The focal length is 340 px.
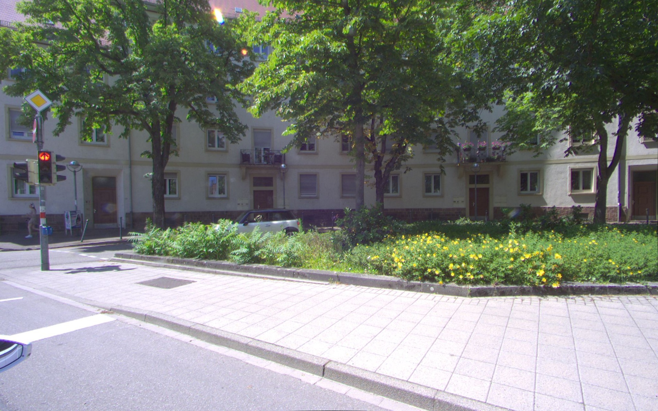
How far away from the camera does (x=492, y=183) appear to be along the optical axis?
2350 centimetres

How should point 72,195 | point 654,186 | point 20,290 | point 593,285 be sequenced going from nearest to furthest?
1. point 593,285
2. point 20,290
3. point 72,195
4. point 654,186

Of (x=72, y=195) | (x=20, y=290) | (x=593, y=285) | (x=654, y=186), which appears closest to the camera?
(x=593, y=285)

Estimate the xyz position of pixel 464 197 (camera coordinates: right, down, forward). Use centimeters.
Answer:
(962, -95, 2386)

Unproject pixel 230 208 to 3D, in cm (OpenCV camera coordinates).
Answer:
(-672, -24, 2278)

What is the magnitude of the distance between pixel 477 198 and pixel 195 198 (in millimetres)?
19350

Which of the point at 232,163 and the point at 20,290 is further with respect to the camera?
the point at 232,163

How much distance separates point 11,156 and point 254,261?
60.9 ft

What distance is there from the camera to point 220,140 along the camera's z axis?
75.5 ft

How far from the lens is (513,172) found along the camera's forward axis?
23114mm

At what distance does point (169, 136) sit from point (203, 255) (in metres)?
11.7

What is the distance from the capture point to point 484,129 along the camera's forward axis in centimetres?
920

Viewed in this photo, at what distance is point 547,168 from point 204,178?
900 inches

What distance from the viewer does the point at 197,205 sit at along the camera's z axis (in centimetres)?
2210

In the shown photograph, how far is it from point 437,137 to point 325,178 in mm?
8190

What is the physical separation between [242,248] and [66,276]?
413cm

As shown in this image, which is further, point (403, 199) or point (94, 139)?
point (403, 199)

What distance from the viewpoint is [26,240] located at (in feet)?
51.5

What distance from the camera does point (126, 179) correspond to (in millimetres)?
20422

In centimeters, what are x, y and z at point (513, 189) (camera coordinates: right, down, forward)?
(1267, -145, 2313)

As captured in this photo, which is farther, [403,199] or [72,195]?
[403,199]

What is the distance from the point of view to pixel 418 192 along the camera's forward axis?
24261mm

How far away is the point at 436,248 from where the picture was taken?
5565 mm
